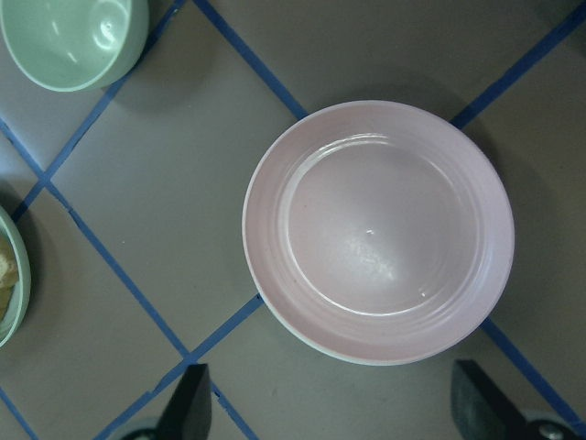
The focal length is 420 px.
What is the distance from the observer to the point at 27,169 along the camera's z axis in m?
0.448

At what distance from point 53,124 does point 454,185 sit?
15.29 inches

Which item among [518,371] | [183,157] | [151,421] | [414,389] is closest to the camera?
[518,371]

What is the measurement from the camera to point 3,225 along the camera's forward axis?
0.450 meters

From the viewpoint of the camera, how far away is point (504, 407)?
115 millimetres

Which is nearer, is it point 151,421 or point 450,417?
point 450,417

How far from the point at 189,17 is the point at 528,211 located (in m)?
0.323

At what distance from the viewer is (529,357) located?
32.8 cm

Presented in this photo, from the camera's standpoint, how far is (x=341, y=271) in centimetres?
35.5

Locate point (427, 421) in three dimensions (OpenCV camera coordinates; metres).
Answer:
(0.111, 0.168, 0.358)

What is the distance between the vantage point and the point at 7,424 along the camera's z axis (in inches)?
19.88

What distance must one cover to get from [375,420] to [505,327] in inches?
5.38

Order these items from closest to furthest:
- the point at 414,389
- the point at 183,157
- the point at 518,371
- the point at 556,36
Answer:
the point at 556,36
the point at 518,371
the point at 414,389
the point at 183,157

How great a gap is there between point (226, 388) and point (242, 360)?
35mm

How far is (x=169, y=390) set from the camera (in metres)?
0.430

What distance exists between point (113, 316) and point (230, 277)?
0.143m

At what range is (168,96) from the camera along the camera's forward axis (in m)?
0.389

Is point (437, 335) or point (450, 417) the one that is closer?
point (437, 335)

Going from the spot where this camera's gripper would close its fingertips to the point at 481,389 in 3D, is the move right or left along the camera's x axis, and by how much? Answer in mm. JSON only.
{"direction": "right", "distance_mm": 43}

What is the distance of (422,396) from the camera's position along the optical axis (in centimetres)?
35.7

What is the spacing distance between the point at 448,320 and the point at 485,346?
0.043 m

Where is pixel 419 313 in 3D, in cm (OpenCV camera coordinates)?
(9.9, 7.3, 33.8)

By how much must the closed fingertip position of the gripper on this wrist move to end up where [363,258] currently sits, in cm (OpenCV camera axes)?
(4.4, -2.8, 18.8)

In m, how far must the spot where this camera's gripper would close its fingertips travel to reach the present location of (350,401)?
0.241

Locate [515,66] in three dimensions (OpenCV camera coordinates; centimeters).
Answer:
(15.9, -11.2, 30.6)

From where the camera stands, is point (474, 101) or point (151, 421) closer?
point (474, 101)

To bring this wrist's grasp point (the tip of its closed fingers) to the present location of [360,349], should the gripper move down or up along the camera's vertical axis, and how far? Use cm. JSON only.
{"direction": "down", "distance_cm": 4.6}
